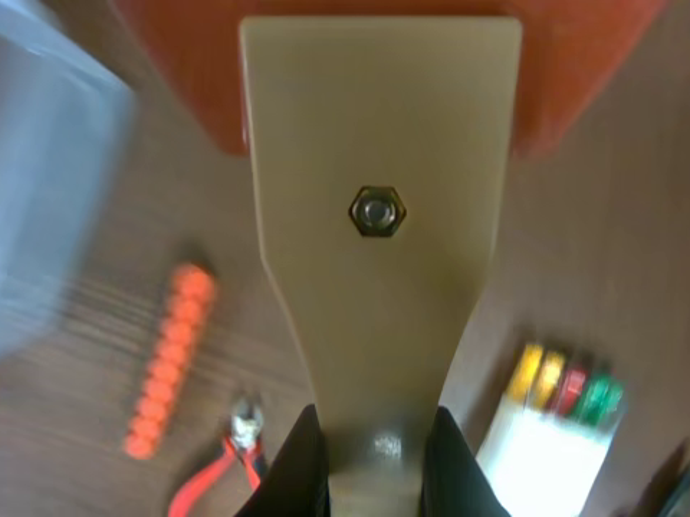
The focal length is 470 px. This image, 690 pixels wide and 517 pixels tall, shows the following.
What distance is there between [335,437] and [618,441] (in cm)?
30.6

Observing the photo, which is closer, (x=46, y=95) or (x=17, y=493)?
(x=46, y=95)

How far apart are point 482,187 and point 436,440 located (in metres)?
0.04

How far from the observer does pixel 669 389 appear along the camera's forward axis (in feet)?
0.99

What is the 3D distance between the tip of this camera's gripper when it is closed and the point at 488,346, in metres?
0.22

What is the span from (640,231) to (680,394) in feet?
0.38

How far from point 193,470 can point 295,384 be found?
88 mm

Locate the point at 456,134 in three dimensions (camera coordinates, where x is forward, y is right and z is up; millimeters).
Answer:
(60, 15, 16)

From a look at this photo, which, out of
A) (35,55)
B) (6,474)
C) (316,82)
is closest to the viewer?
(316,82)

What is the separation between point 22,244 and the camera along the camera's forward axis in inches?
11.63

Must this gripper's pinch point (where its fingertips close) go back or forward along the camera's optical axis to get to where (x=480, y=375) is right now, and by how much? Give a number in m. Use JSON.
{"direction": "forward", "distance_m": 0.206}

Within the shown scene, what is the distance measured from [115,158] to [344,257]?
0.889ft

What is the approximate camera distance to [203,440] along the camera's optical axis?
30.6 cm

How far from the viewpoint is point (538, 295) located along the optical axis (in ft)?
0.97

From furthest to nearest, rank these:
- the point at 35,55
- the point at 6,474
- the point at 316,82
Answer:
the point at 6,474
the point at 35,55
the point at 316,82

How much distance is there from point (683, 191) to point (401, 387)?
0.31 m

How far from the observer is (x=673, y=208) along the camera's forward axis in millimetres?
291

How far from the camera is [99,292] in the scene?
0.30 m

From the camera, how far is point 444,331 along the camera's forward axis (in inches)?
2.84

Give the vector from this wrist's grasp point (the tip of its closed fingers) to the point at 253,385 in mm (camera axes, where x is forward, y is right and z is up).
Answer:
(208, -63, -47)

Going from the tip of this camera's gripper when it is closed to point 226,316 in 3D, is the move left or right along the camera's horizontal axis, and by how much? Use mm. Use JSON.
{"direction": "left", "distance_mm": 79}

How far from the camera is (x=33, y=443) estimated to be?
30.8cm

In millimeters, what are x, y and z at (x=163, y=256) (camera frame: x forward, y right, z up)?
(296, -112, 1)

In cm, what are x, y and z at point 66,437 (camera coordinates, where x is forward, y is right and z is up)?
(30.7, -17.8, -11.5)

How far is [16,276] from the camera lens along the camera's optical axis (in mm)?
297

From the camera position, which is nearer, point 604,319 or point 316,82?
point 316,82
